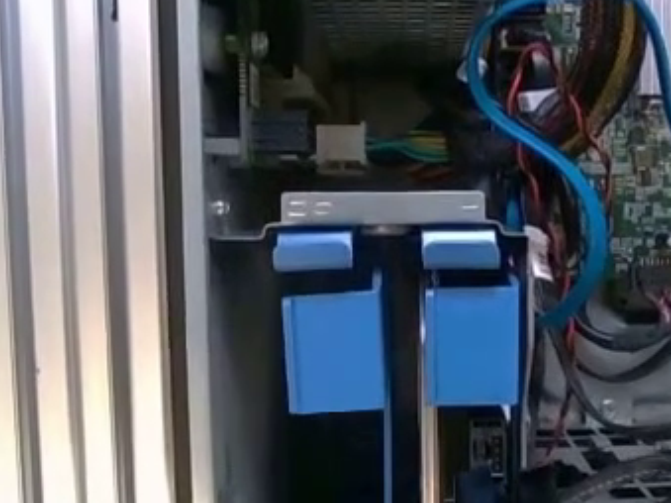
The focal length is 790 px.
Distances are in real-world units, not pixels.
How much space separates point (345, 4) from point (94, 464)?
0.712 ft

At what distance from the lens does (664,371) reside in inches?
12.33

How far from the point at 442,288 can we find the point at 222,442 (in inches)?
2.33

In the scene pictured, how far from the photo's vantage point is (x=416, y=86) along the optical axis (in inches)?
11.75

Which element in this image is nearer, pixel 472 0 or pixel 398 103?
pixel 472 0

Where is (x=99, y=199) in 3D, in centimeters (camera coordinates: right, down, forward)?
(-9.2, -2.1, 32.3)

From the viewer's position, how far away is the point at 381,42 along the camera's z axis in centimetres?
25.2

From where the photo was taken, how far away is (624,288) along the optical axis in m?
0.302

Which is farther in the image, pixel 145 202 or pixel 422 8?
pixel 145 202

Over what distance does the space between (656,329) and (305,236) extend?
0.609 feet

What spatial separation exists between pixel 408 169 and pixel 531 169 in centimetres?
3.9

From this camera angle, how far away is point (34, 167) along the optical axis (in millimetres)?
324

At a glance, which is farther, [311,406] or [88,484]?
[88,484]

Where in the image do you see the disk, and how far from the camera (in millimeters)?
(487,452), 183 millimeters

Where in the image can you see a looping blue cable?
[547,147]

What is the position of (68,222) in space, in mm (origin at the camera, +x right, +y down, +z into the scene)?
(-104, -11, 324)

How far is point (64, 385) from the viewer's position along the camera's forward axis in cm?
32.8

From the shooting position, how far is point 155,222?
322 millimetres

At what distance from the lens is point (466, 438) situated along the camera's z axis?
0.182 meters
